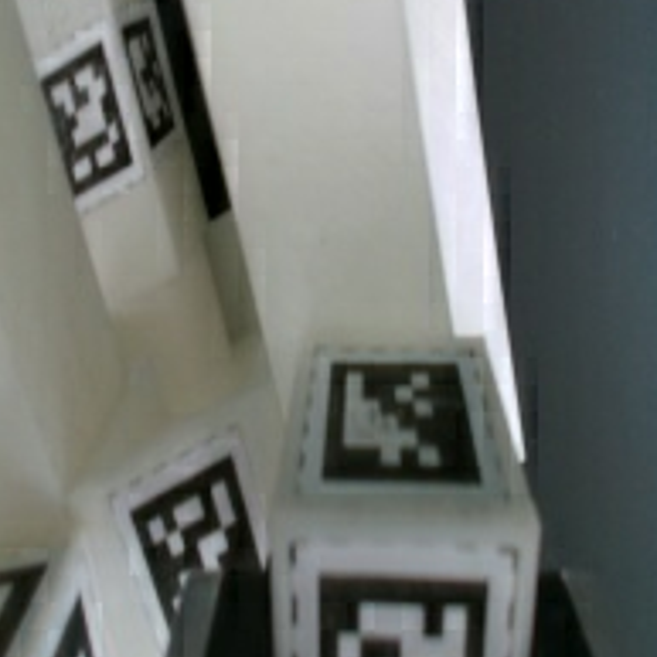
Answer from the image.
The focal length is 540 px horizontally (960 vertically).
Q: Is the point at column 478, row 192 in excess of 31 centimetres from the lens? True or false?
A: False.
Q: Report the depth value at the point at column 519, row 587. (in cm)
A: Roughly 6.4 centimetres.
Q: Tell me: the point at column 617, row 209 or the point at column 345, row 154, which is nearer the camera?
A: The point at column 345, row 154.
Q: How far off is the point at column 396, row 97 from whoever took this picture? (in cm)
A: The point at column 396, row 97 sits about 8.2 centimetres away.
Q: Measure the point at column 634, row 49 to the point at column 617, row 209, straight line. (in cm)
A: approx 3.0 centimetres
Q: Who's farther from the camera here, the point at column 634, row 49 or the point at column 1, row 498?
A: That's the point at column 634, row 49.
Q: Based on this photo, what's the distance between the point at column 478, row 192 and the point at column 1, row 498? (in cm)
A: Around 12.2 centimetres.
